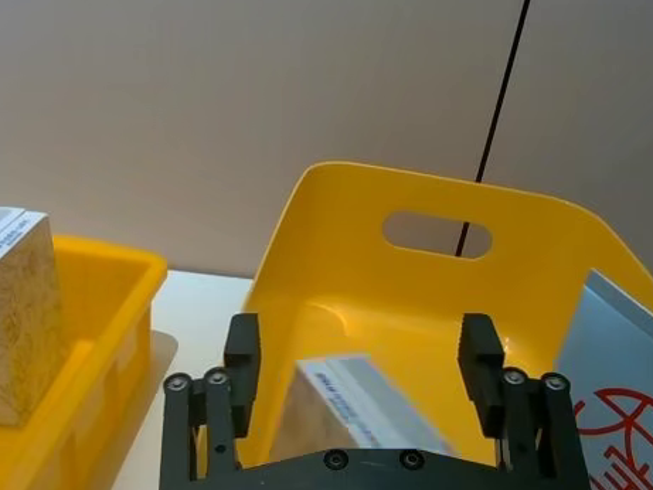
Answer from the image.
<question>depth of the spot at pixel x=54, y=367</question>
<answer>around 32.7 centimeters</answer>
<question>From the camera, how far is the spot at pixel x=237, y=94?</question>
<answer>around 38.4 centimeters</answer>
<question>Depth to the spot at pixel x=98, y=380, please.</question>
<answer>around 25.0 centimeters</answer>
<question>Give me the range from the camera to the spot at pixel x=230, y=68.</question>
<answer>around 37.5 centimeters</answer>
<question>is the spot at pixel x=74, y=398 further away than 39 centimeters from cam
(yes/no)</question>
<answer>no</answer>
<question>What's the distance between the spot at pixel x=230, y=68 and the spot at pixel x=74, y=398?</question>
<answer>around 23.6 centimeters</answer>
